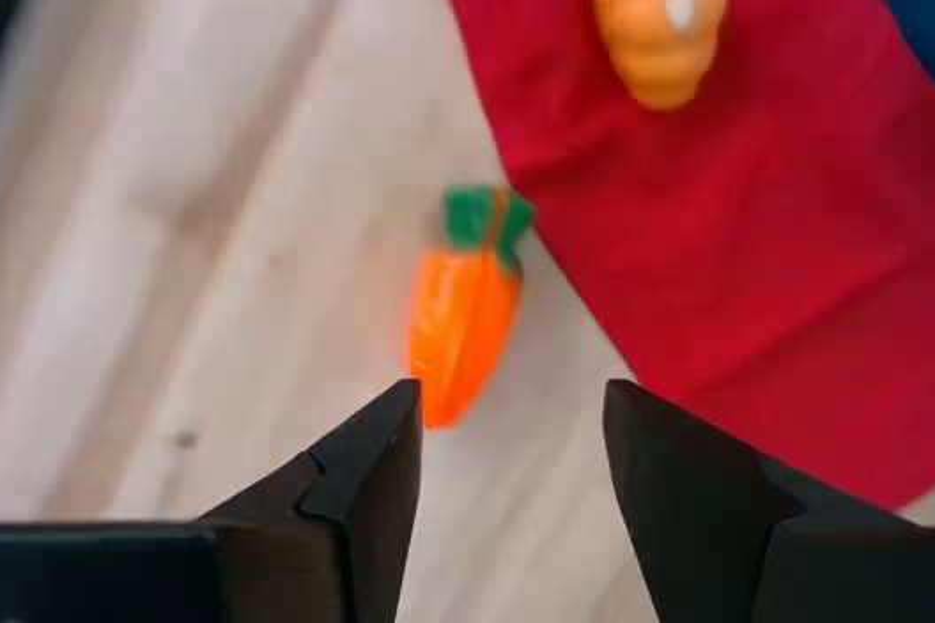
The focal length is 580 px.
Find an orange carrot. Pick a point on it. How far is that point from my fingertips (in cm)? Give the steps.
Where the fingertips would meet: pixel (524, 410), depth ~ 11.0 cm
Orange carrot: pixel (464, 323), depth ~ 19.8 cm
Ahead = object depth - fingertip depth = 19.8 - 11.0 = 8.8 cm
Right of the fingertips ~ -1.2 cm
Down from the fingertips ~ -1.4 cm
Straight-line distance = sqrt(ahead**2 + right**2 + down**2) = sqrt(8.8**2 + (-1.2)**2 + (-1.4)**2) = 9.0 cm
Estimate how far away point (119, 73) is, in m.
0.211
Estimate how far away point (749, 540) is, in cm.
6.1
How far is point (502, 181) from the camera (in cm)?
22.8
